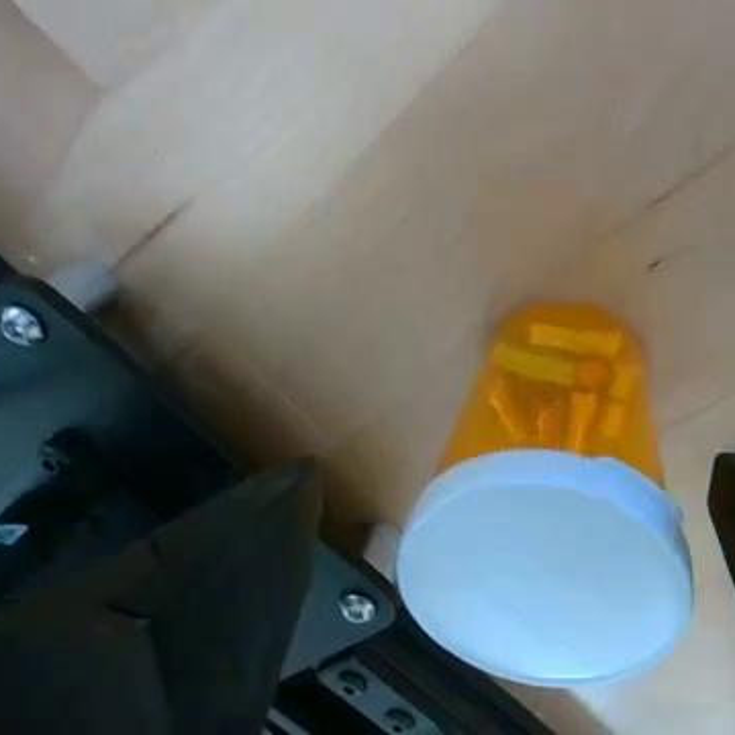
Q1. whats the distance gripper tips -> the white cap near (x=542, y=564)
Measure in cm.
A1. 1.3 centimeters.

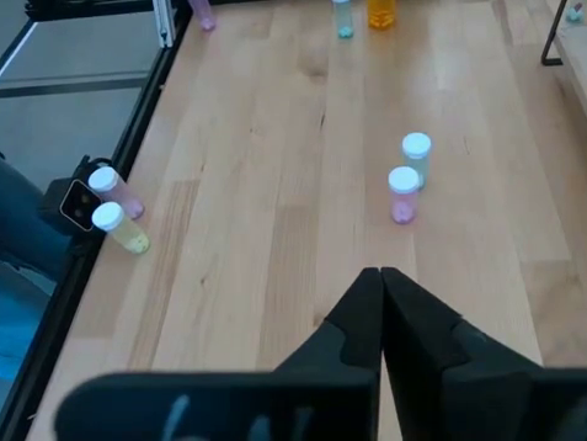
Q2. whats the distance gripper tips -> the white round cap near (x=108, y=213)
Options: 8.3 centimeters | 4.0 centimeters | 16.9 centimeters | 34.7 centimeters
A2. 34.7 centimeters

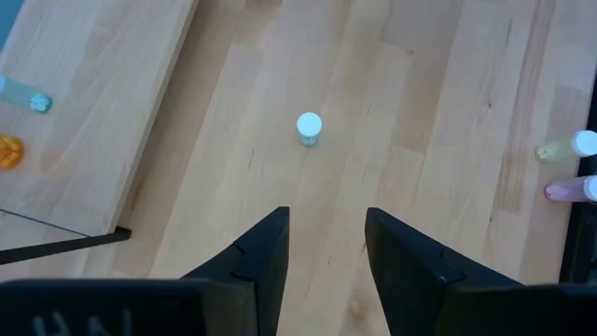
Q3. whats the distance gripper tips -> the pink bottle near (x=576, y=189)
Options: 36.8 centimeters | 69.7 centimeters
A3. 36.8 centimeters

